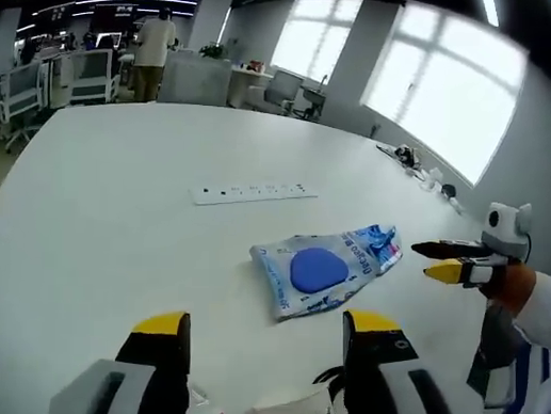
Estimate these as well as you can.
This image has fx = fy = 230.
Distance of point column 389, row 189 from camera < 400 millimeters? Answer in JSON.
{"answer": false}
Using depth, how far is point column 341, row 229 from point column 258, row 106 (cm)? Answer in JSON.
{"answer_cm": 281.4}
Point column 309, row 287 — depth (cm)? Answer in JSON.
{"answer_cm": 29.9}
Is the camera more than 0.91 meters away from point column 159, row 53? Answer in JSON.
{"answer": true}
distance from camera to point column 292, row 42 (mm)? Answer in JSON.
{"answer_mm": 3371}
